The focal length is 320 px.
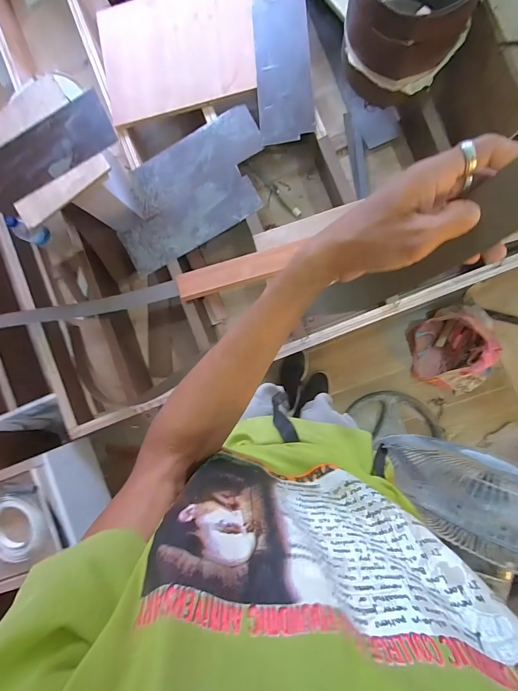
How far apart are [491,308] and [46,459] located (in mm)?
1839

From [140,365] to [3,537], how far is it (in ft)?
2.23

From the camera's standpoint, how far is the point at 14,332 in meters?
1.49

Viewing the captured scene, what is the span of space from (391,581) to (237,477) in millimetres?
136

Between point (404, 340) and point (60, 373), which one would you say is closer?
point (60, 373)

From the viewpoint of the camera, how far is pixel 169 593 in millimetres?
165

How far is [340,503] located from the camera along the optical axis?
30.7 cm

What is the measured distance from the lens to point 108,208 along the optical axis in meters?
1.11

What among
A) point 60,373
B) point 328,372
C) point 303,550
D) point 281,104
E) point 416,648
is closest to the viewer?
point 416,648

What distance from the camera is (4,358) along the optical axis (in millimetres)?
1448

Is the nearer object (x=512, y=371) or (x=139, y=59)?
(x=139, y=59)

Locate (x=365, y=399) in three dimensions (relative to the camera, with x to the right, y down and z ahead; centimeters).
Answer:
(44.5, 22.5, 134.7)

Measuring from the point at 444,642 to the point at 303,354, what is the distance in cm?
114.9

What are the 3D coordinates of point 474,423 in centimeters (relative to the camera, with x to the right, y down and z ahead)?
(84.7, 30.7, 125.9)

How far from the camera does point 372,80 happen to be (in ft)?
2.90

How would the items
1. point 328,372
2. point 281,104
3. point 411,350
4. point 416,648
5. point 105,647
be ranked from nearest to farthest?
1. point 105,647
2. point 416,648
3. point 281,104
4. point 411,350
5. point 328,372

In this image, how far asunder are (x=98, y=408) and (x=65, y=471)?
23.5 centimetres

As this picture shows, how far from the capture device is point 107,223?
1.15 metres

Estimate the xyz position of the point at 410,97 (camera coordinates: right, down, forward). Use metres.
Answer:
(0.419, -0.687, 0.890)

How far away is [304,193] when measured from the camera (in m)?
1.16

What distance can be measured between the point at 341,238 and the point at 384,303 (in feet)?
2.72

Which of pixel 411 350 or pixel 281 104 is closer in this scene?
pixel 281 104

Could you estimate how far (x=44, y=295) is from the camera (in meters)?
1.23
